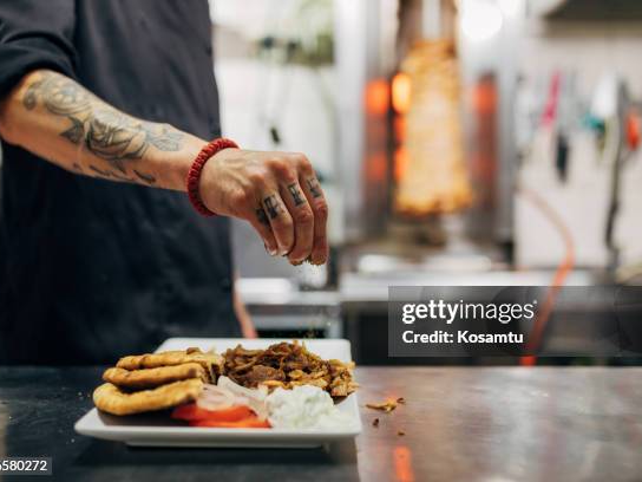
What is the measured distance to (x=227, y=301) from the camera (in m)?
1.47

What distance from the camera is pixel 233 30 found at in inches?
104

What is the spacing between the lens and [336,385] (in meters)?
0.83

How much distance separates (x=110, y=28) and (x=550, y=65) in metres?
1.99

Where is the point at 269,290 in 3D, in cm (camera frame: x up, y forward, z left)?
(-18, 241, 19)

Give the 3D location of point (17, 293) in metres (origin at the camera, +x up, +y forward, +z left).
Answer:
(-0.11, 1.34, 0.62)

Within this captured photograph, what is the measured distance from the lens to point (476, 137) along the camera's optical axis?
99.3 inches

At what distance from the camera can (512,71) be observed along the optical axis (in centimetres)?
245

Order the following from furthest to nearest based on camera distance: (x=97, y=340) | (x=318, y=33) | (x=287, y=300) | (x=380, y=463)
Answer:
1. (x=318, y=33)
2. (x=287, y=300)
3. (x=97, y=340)
4. (x=380, y=463)

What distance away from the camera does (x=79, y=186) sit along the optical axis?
130cm

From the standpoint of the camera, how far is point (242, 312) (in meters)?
1.61

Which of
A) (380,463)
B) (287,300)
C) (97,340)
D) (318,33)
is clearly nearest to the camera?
(380,463)

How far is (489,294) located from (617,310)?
1.02 meters

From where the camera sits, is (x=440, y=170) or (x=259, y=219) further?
(x=440, y=170)

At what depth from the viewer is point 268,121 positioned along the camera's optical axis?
104 inches

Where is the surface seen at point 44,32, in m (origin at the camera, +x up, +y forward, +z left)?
(0.34, 1.09, 0.46)

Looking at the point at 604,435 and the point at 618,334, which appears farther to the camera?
the point at 618,334

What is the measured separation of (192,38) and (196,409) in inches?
39.4

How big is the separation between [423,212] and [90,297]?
1415 millimetres

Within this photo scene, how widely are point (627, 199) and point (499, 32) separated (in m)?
0.94

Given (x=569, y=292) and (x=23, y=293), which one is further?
(x=569, y=292)

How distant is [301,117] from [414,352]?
172 cm

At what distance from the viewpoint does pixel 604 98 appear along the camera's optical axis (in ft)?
8.93
